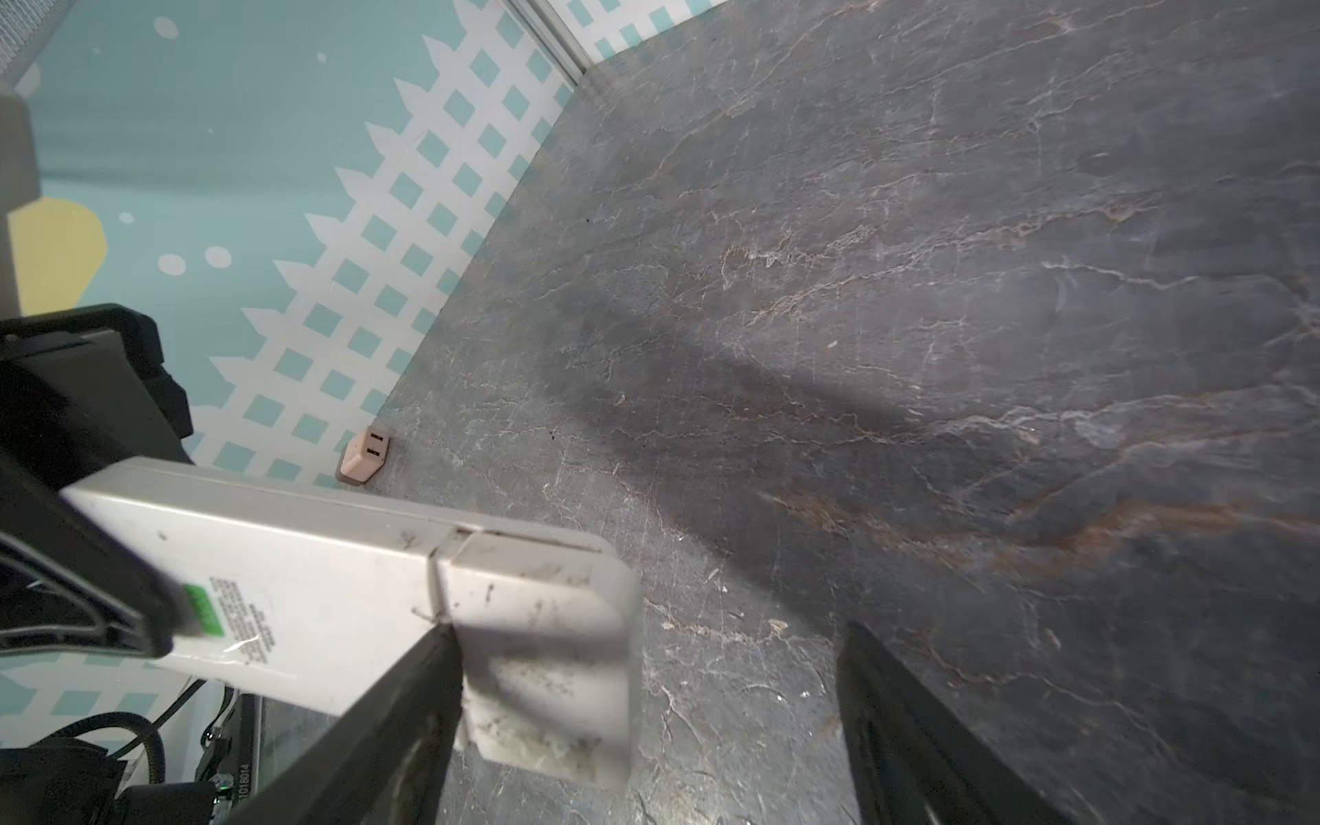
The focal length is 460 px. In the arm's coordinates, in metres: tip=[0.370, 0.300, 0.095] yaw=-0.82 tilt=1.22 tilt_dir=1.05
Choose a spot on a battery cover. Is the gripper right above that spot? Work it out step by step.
Battery cover: at (544, 614)
Spot straight below the gripper: (644, 658)
Gap right in the image: about -0.006 m
Gap up in the image: about 0.004 m
Image right, in the arm's axes = (cos(yaw), sin(yaw)) = (cos(-0.82), sin(-0.82)) = (0.682, -0.731)
Image up, in the arm's axes = (-sin(yaw), cos(yaw)) = (0.731, 0.682)
Move = gap right * image right + gap up * image up = -0.006 * (0.682, -0.731) + 0.004 * (0.731, 0.682) = (-0.001, 0.007) m
Target = tip + move = (0.370, 0.300) + (-0.001, 0.007) = (0.369, 0.307) m
Distance to move = sqrt((-0.001)^2 + 0.007^2) = 0.007 m
Lined up (within 0.02 m)? 0.007 < 0.02, so yes
